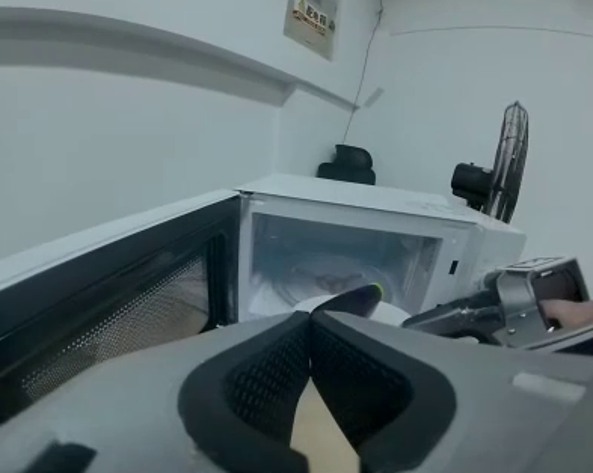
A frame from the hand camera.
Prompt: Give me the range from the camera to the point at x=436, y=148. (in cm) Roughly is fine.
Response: 134 centimeters from the camera.

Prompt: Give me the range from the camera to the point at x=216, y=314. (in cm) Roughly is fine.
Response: 32 centimeters from the camera.

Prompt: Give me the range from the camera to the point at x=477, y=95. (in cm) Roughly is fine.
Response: 106 centimeters from the camera.

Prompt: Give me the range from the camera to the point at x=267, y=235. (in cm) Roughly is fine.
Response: 55 centimeters from the camera.

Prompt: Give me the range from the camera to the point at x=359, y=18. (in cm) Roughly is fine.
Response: 120 centimeters from the camera.

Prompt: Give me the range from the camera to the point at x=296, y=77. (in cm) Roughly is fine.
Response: 106 centimeters from the camera.

